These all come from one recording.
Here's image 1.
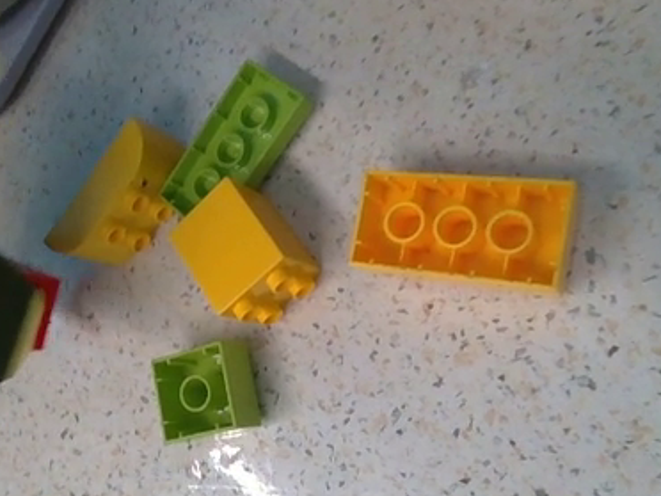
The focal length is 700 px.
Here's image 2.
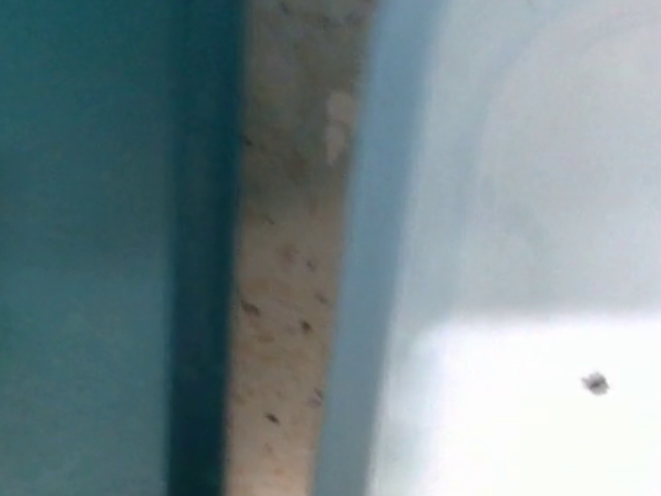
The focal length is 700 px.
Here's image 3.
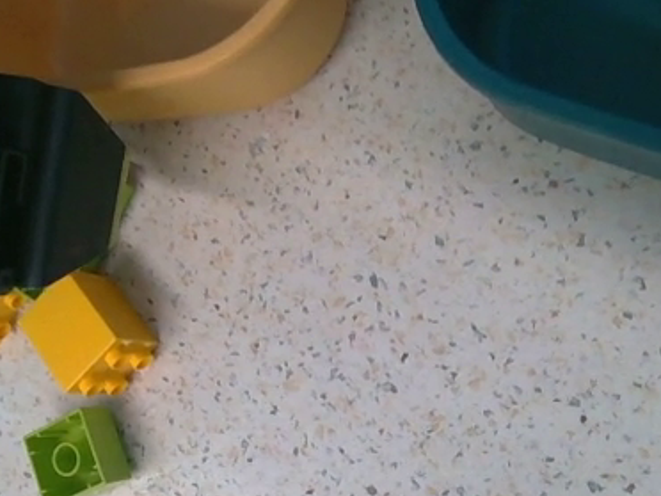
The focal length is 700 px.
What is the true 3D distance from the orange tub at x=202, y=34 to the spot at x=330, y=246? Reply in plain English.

Taking depth into account, the orange tub at x=202, y=34 and the spot at x=330, y=246 are 0.107m apart.

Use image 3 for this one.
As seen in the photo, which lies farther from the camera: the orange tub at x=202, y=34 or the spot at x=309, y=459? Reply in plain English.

Comparing the orange tub at x=202, y=34 with the spot at x=309, y=459, the object at greater depth is the orange tub at x=202, y=34.

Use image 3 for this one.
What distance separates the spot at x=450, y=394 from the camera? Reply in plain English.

Relative to the camera, the spot at x=450, y=394 sits at a depth of 0.240m.

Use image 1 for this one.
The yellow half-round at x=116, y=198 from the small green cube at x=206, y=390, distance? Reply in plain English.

The yellow half-round at x=116, y=198 and the small green cube at x=206, y=390 are 0.081m apart.

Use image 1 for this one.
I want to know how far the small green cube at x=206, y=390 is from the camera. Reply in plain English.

From the lens, the small green cube at x=206, y=390 is about 0.250m away.

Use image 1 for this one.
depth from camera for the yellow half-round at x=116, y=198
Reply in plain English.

The z-distance from the camera to the yellow half-round at x=116, y=198 is 0.262m.

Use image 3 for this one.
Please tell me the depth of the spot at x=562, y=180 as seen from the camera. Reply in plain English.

The camera is separated from the spot at x=562, y=180 by 0.243m.

